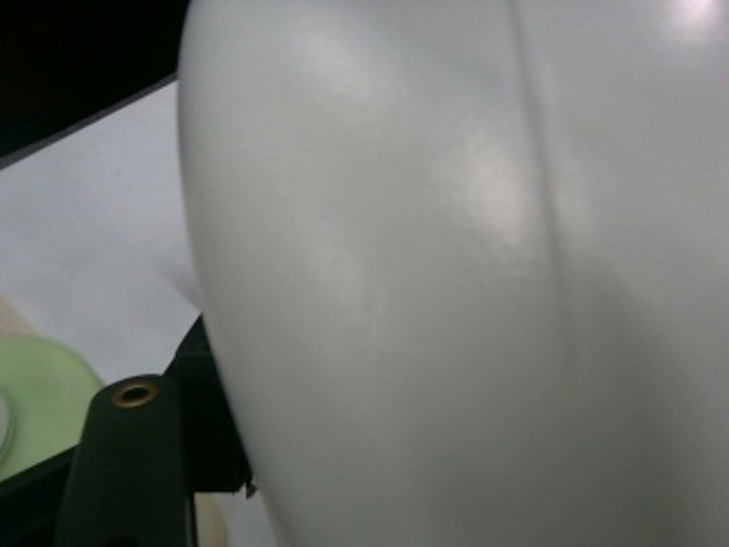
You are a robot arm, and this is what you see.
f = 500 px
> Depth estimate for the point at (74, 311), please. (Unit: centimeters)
The point at (74, 311) sits about 37.7 cm away.
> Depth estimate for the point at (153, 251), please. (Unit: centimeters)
The point at (153, 251) sits about 41.3 cm away.
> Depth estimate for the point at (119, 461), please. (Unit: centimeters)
The point at (119, 461) sits about 6.0 cm away.
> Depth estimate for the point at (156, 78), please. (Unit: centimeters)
The point at (156, 78) sits about 155.9 cm away.
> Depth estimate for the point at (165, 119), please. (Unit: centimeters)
The point at (165, 119) sits about 51.8 cm away.
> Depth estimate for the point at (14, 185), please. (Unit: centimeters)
The point at (14, 185) sits about 45.5 cm away.
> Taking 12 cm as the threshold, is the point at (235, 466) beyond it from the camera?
no
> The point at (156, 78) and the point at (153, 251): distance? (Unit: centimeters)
Just about 138.3 cm.
